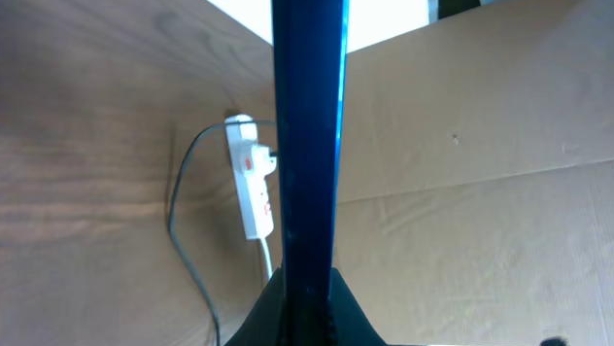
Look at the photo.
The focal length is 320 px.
Of point (96,214) and point (424,94), the one with the larger depth is point (424,94).
The camera's distance to point (373,108) comes out to 34.1 in.
In the real scene, point (96,214) and point (373,108) are separated by 28.2 in, point to point.
When point (550,146) and point (377,176) are compared by camera distance, the farther is point (377,176).
Point (583,175) lies at roughly 26.5 in from the camera.
The z-distance from the camera to point (145,168) is 14.5 in.
Point (550,146) and point (145,168) are 31.8 in apart.
